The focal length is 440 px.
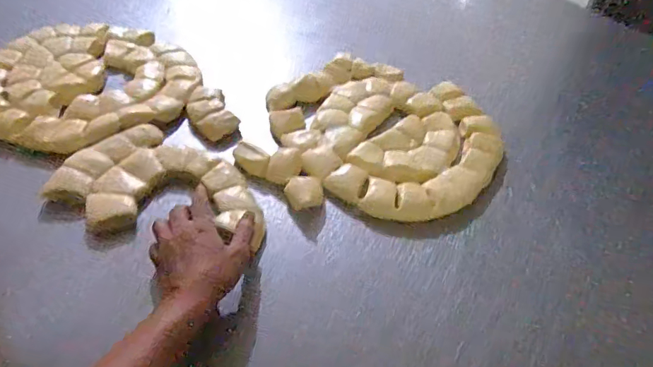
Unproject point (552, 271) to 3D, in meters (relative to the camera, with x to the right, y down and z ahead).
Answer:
(0.258, 0.101, 0.501)

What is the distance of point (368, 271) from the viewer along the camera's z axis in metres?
0.50

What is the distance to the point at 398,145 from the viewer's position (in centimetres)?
61.2

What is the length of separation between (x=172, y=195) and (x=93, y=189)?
0.09 meters

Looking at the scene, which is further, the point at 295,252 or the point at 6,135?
the point at 6,135

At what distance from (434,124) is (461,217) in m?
0.16

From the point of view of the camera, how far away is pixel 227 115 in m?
0.62

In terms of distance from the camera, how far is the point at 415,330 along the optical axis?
0.46 meters

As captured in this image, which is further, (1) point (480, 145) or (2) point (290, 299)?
(1) point (480, 145)

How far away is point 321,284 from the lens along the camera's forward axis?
1.580 ft

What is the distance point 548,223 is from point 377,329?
0.879 feet

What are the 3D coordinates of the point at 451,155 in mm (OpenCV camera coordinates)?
(177, -40, 621)

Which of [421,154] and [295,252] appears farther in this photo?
[421,154]

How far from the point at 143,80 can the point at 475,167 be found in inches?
20.15

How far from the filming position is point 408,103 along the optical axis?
0.68 meters

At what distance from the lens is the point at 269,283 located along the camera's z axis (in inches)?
18.48

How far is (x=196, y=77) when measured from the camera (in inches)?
27.04

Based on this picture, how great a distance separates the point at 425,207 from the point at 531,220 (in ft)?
0.46

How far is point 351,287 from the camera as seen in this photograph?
19.05 inches

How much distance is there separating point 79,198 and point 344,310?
33.5cm

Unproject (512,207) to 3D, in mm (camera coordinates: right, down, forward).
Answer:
(242, 31, 568)

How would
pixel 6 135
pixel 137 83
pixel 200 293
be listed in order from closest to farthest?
pixel 200 293, pixel 6 135, pixel 137 83

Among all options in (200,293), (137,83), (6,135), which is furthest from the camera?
(137,83)
